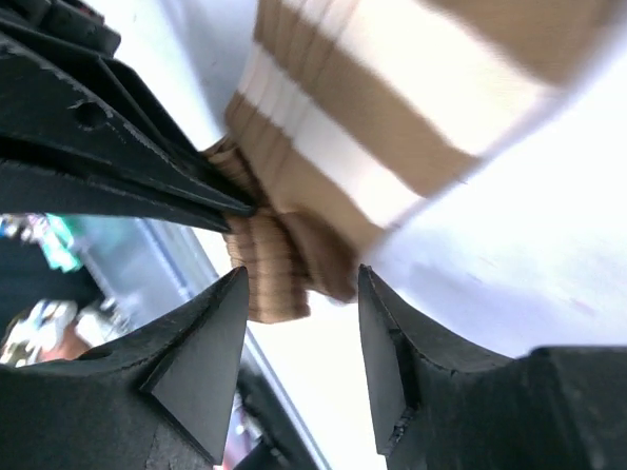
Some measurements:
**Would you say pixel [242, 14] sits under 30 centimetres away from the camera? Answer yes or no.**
Yes

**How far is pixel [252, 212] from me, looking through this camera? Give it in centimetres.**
It's 17.3 centimetres away.

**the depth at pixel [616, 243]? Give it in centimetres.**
Roughly 9.8 centimetres.

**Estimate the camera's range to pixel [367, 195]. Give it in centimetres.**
Pixel [367, 195] sits about 14.3 centimetres away.

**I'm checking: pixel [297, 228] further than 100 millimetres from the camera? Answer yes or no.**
Yes

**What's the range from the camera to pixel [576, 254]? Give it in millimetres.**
107 millimetres or so.

